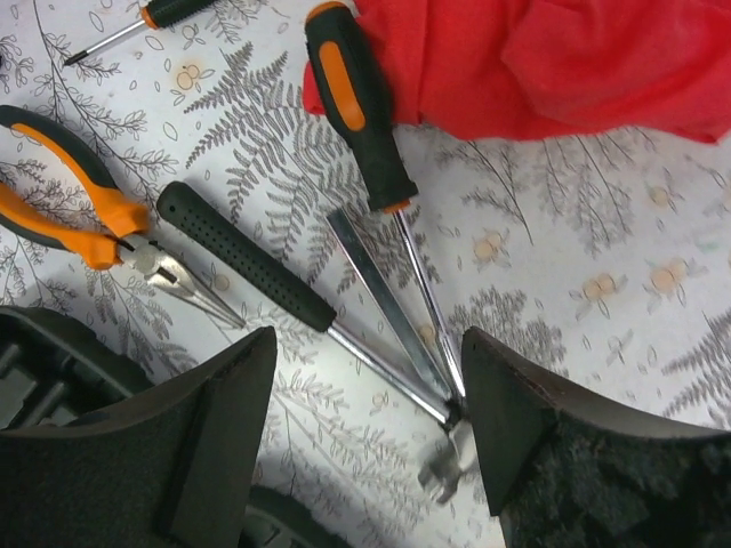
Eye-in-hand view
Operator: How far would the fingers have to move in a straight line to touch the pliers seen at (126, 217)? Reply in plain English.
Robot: Straight-line range from the fingertips to the pliers seen at (126, 217): 14.6 centimeters.
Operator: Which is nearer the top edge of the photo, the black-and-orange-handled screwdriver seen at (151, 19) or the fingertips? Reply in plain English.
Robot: The black-and-orange-handled screwdriver seen at (151, 19) is closer to the top edge than the fingertips.
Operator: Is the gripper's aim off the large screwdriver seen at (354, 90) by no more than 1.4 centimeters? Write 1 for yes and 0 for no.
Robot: 0
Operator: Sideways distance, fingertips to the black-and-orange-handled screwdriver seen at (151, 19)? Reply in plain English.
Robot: The left-right offset of the black-and-orange-handled screwdriver seen at (151, 19) with respect to the end effector is 10.7 centimeters to the left.
